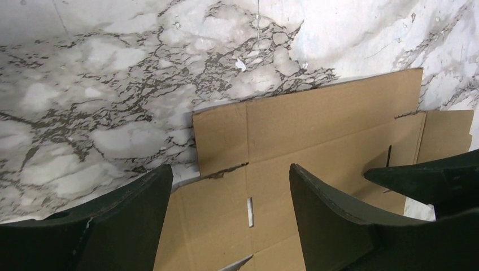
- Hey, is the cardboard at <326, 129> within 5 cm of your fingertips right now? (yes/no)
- no
